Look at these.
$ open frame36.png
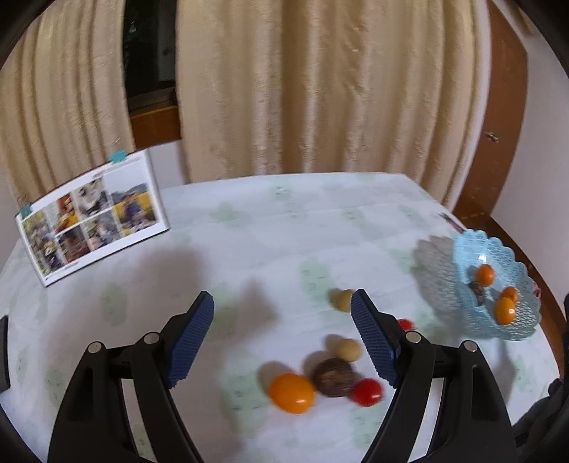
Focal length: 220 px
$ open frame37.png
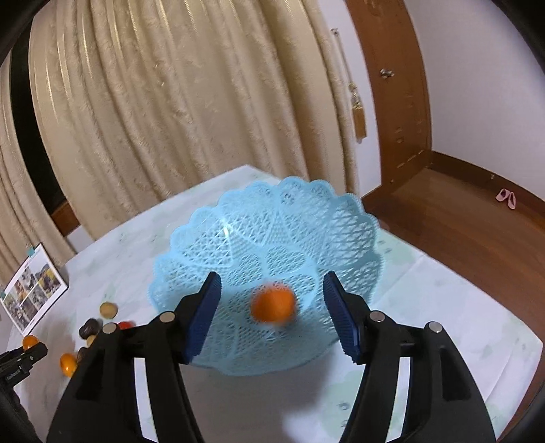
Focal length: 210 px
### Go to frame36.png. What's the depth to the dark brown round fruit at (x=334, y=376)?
16 centimetres

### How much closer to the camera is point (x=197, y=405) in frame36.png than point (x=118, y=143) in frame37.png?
42 centimetres

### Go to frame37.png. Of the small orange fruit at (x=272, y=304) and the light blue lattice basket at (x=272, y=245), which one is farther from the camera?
the light blue lattice basket

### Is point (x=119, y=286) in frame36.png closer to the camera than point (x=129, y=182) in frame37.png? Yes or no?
yes

